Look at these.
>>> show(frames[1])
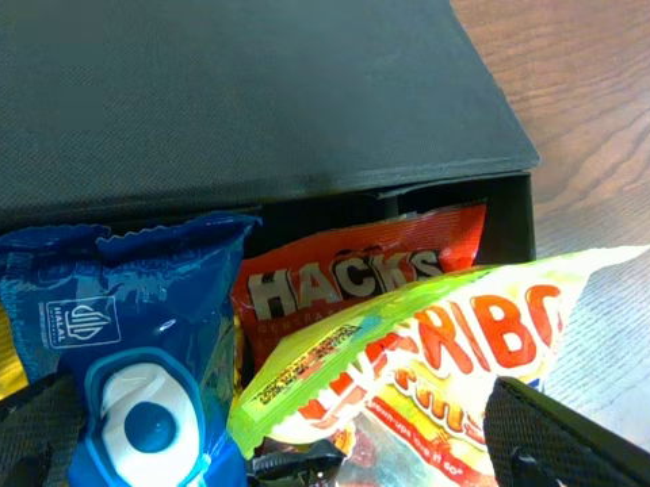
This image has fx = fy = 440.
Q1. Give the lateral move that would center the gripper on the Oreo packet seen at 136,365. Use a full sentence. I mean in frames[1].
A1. In the left-right direction, the Oreo packet seen at 136,365 is displaced from the claw by 2.8 cm to the left.

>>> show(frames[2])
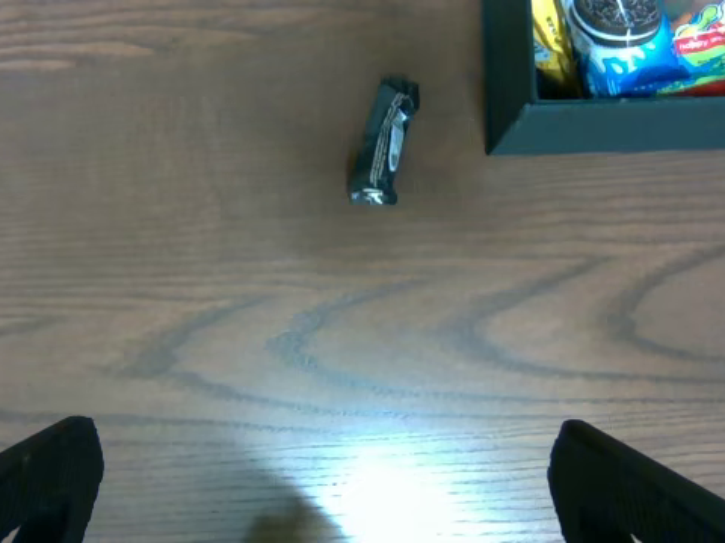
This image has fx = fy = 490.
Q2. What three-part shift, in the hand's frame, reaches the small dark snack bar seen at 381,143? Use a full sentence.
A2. I can touch the small dark snack bar seen at 381,143 with my fingertips by moving 3.7 cm to the right, 1.1 cm up and 23.4 cm forward.

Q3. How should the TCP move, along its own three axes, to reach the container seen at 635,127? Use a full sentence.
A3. The TCP reaches the container seen at 635,127 after a tool-frame translation of 16.8 cm to the right, 2.8 cm up and 19.7 cm forward.

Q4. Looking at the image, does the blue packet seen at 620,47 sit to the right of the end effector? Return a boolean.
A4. true

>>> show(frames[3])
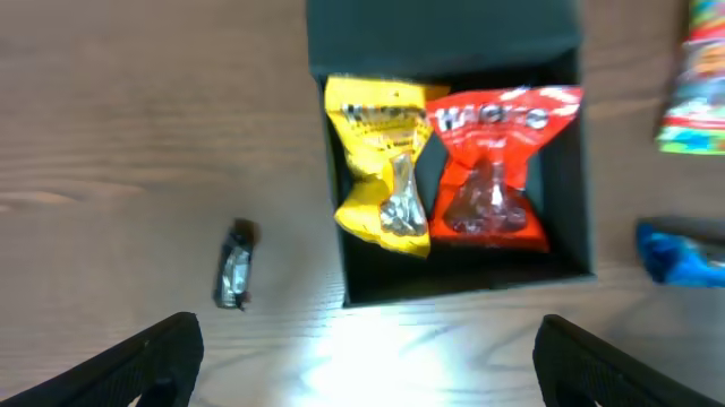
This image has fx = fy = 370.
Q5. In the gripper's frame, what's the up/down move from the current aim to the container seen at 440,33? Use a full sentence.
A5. In the end effector frame, the vertical misalignment between the approach axis and the container seen at 440,33 is 6.7 cm up.

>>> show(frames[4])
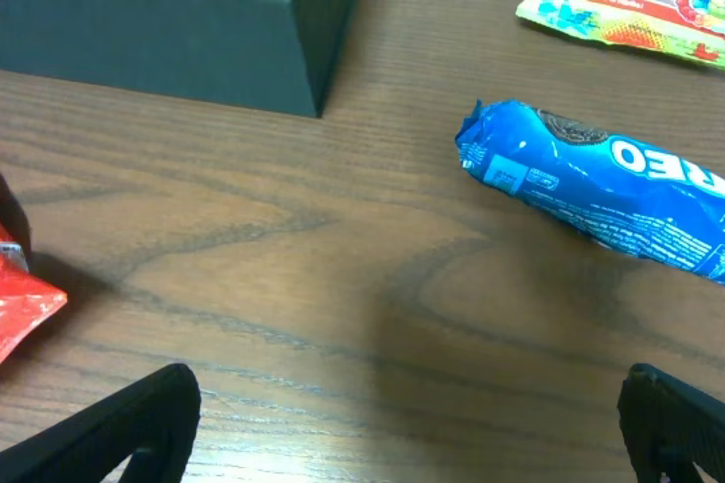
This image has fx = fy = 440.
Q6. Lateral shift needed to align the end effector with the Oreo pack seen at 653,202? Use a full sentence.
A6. The TCP must translate sideways to align with the Oreo pack seen at 653,202, by 10.8 cm to the right.

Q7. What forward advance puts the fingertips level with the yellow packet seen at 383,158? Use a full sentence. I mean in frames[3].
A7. Moving straight along its axis, the tool tip reaches the level of the yellow packet seen at 383,158 after 20.4 cm.

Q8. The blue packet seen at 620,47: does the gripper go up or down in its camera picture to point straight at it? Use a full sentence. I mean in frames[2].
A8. For pointing at the blue packet seen at 620,47, the required shift in the wrist image is up.

